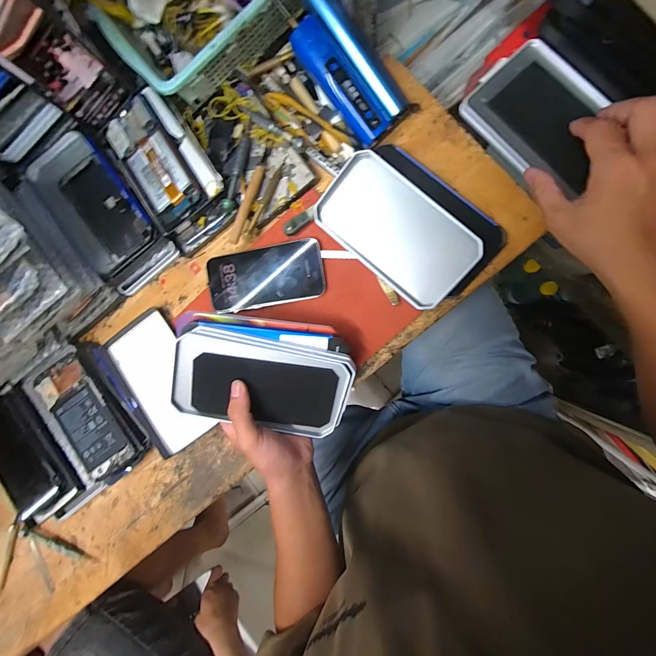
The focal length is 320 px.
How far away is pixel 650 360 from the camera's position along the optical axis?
0.29m

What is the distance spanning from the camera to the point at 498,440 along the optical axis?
344mm

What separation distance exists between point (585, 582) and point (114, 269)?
52.5cm

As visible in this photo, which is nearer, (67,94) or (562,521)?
(562,521)

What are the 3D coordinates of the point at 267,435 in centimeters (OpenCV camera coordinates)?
(-6.2, 11.1, 33.3)

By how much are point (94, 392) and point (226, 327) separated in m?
0.22

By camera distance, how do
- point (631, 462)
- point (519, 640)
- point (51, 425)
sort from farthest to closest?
1. point (631, 462)
2. point (51, 425)
3. point (519, 640)

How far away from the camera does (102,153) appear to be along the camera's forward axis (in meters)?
0.41

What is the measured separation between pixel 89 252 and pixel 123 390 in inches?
7.20

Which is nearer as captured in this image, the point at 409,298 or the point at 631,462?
the point at 409,298

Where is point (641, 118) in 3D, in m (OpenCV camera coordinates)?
(0.251, -0.168, 0.259)

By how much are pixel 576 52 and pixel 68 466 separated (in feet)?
2.53

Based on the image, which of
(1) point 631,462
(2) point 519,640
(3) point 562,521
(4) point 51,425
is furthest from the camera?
(1) point 631,462

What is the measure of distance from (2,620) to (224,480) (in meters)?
0.39

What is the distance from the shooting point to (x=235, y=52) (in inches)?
14.75

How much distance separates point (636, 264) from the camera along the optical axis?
262 mm

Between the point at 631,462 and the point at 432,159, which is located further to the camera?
the point at 631,462

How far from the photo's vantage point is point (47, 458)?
426 mm

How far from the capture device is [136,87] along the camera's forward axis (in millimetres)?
406

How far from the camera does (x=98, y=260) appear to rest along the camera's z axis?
0.41 metres

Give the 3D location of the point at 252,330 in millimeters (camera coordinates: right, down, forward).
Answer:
(-80, 2, 342)

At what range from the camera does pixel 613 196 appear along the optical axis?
9.96 inches

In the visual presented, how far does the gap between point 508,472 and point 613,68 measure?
1.363 ft
